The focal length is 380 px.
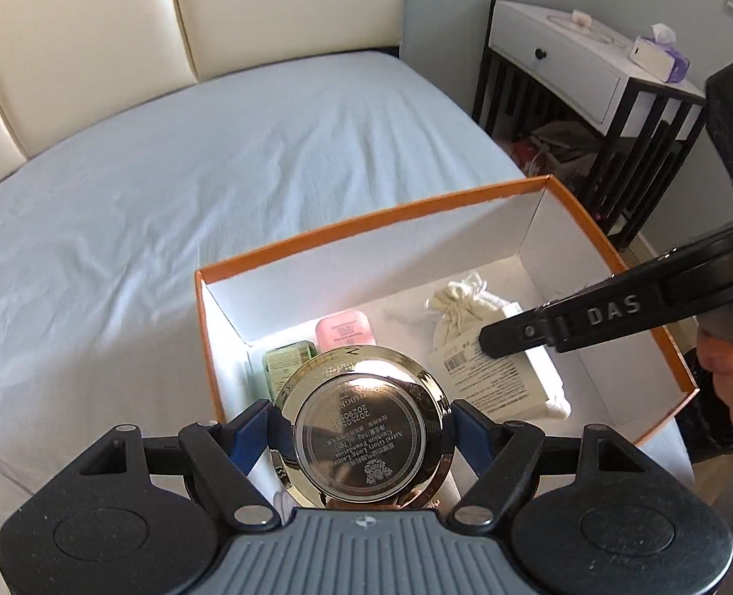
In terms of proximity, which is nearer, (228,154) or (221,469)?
(221,469)

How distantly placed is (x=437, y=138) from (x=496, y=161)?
0.093 m

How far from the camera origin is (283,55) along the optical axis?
2.093ft

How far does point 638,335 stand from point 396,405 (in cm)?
23.0

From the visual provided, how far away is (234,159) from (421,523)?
52.3cm

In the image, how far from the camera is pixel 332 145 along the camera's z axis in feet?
1.600

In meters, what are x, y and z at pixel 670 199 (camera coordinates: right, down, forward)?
(0.824, -0.280, 0.732)

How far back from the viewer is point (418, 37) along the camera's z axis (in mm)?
729

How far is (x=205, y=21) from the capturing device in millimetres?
511

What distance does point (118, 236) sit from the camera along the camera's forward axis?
410 mm

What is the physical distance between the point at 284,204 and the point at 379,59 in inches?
18.56

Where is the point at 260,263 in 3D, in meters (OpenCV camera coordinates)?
(-0.071, -0.024, 0.243)

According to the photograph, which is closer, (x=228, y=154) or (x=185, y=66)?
(x=228, y=154)

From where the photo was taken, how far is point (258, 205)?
0.426 m

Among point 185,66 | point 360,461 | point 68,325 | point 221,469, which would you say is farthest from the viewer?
point 185,66

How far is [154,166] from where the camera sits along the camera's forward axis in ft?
1.596

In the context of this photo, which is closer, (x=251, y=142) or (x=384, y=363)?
(x=384, y=363)

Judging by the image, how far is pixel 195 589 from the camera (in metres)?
0.038

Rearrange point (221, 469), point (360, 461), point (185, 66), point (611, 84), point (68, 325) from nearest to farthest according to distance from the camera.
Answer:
point (221, 469)
point (360, 461)
point (68, 325)
point (611, 84)
point (185, 66)

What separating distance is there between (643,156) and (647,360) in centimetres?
66.0

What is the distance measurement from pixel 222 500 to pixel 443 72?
3.371 ft

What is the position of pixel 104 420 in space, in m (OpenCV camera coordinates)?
(-0.257, 0.117, 0.284)

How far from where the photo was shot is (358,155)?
0.474m
